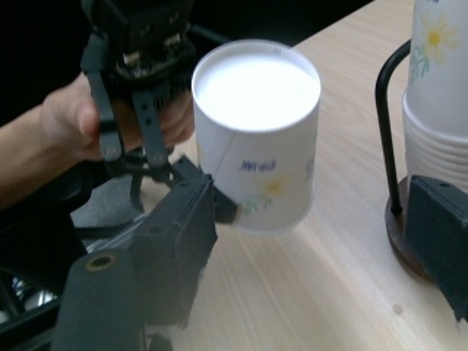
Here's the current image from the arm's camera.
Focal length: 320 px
Question: From this photo, how wide is the white paper cup @ (255, 81)? Give it in inches.
Answer: 2.0

Question: The white paper cup @ (255, 81), length end to end? Give it in inches.
Answer: 3.7

